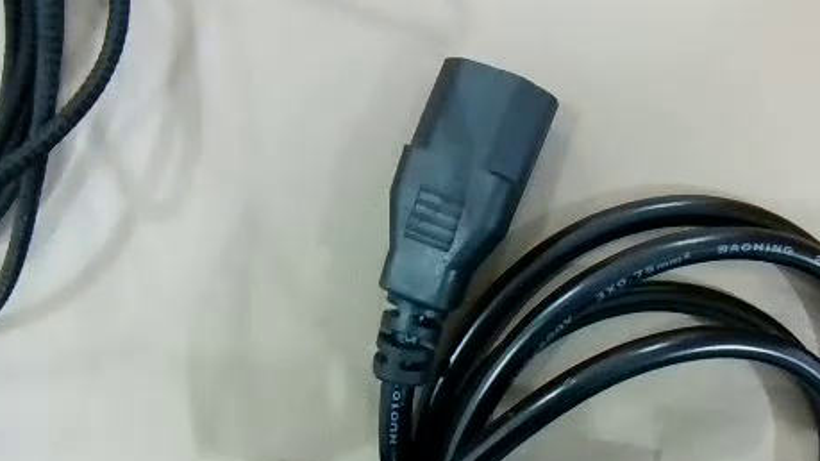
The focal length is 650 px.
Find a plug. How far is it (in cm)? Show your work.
Location: (470, 156)
Edge pixels: (407, 306), (504, 71)
Size in pixels = √((504 − 407)² + (306 − 71)²) = 254 px
True size ≈ 4.6 cm
Depth = focal length × true size / size in pixels = 650 × 4.6 / 254 = 11.8 cm
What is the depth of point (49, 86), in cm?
11.3
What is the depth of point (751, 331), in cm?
12.9
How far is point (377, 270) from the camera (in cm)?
13.4
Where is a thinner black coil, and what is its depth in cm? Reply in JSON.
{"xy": [445, 442], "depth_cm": 12.9}
